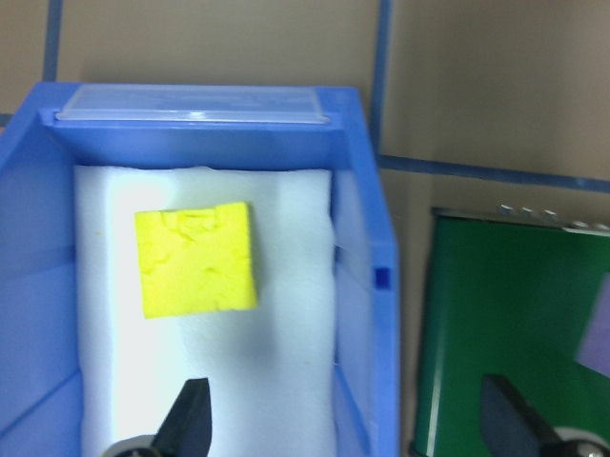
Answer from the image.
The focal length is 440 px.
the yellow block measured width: 2.3 inches.
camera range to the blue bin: 10.0 inches.
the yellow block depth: 9.3 inches.
